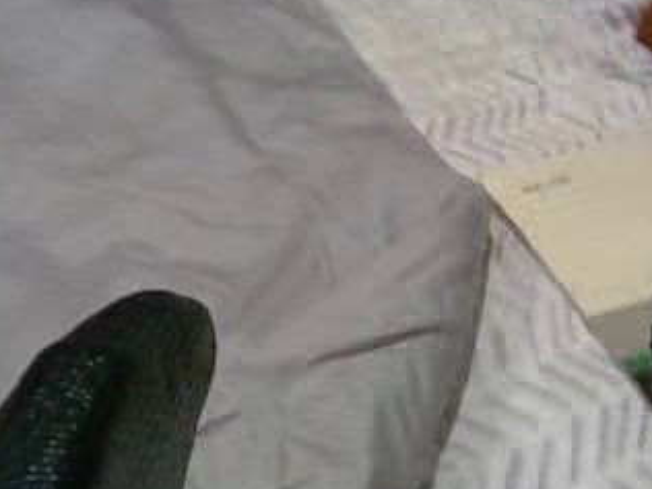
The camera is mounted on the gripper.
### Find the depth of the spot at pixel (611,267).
The spot at pixel (611,267) is at a depth of 503 mm.

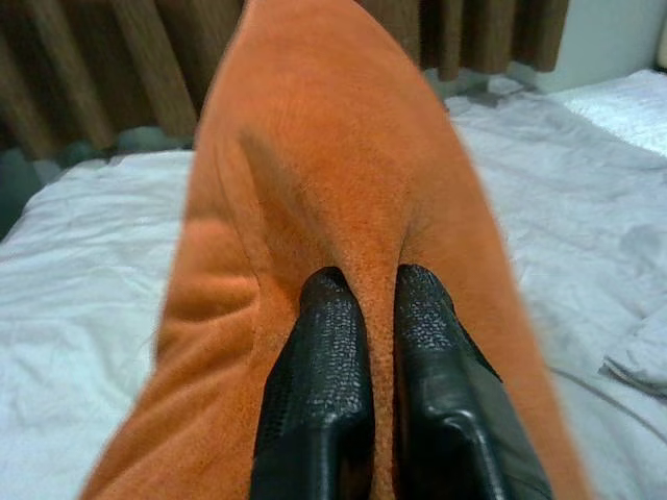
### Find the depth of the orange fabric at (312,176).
The orange fabric at (312,176) is at a depth of 98 mm.

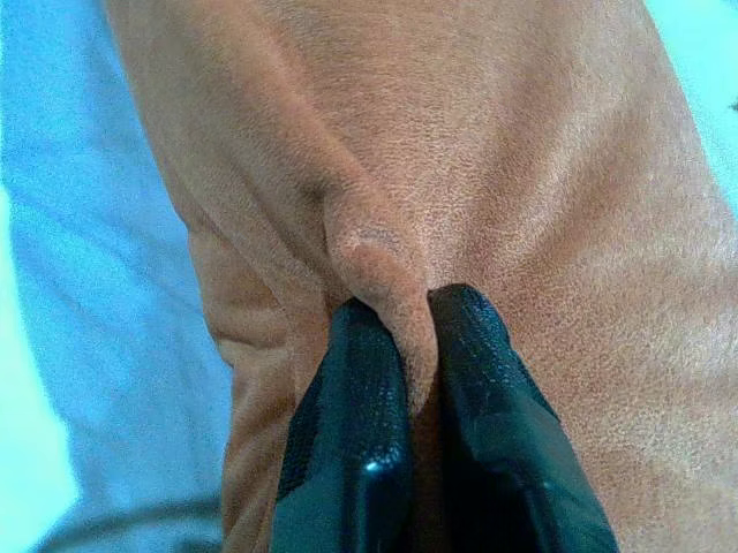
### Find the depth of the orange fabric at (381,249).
The orange fabric at (381,249) is at a depth of 76 mm.

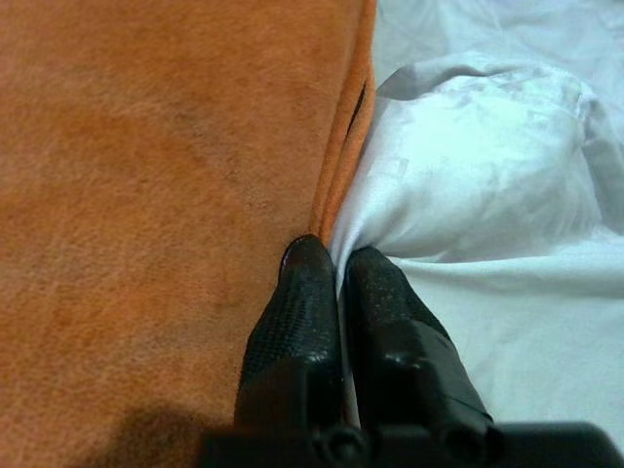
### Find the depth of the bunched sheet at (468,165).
The bunched sheet at (468,165) is at a depth of 110 mm.

